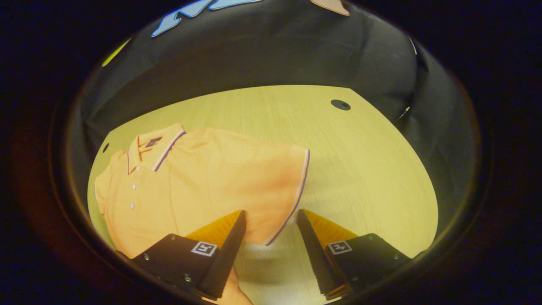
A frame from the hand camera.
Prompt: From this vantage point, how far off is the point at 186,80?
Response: 29.0 centimeters

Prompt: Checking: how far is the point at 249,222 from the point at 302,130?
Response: 19.1 centimeters

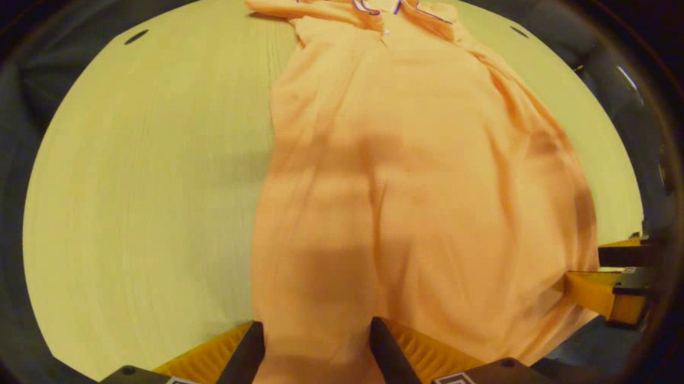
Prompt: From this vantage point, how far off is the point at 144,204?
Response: 14.6 centimeters

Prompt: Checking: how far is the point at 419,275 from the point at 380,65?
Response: 21.3 centimeters

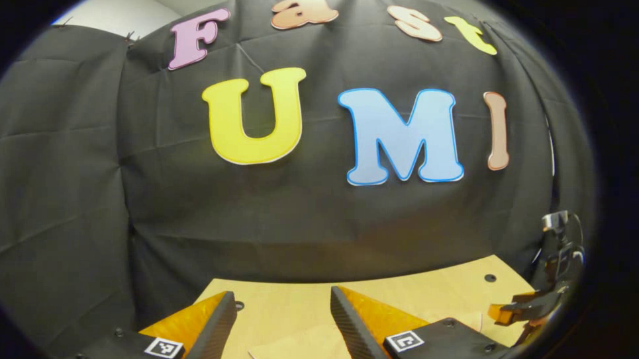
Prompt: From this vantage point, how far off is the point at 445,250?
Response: 68.1 centimeters

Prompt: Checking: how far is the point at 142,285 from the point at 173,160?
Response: 72.9 centimeters

